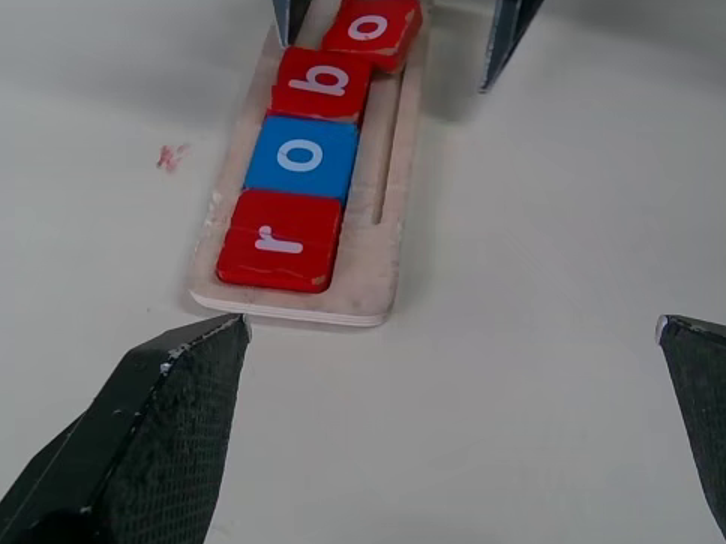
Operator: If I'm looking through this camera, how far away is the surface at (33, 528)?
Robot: 5.5 centimeters
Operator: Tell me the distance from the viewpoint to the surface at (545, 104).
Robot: 21.1 centimeters
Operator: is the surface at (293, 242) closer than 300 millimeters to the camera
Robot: yes
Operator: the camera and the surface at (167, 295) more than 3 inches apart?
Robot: yes
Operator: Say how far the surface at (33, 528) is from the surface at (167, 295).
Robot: 12.0 centimeters
